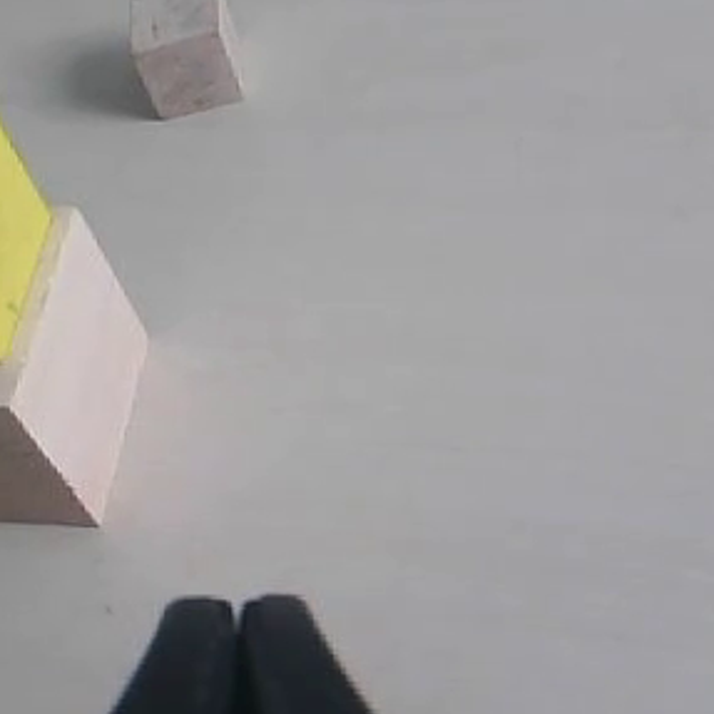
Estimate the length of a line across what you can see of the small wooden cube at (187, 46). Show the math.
Real span ≈ 4.4 cm
Edges: (136, 60), (235, 35)
Span in the image = √((235 − 136)² + (60 − 35)²) = 102 px
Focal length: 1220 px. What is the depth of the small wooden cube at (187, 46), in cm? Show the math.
Distance = focal length × real span ÷ span in the image = 1220 × 4.4 ÷ 102 = 52.6 cm
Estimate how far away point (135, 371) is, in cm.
46.2
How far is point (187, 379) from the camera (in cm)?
45.9
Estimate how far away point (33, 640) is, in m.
0.414
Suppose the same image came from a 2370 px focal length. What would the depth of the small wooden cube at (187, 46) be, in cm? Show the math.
Distance = focal length × real span ÷ span in the image = 2370 × 4.4 ÷ 102 = 102.2 cm
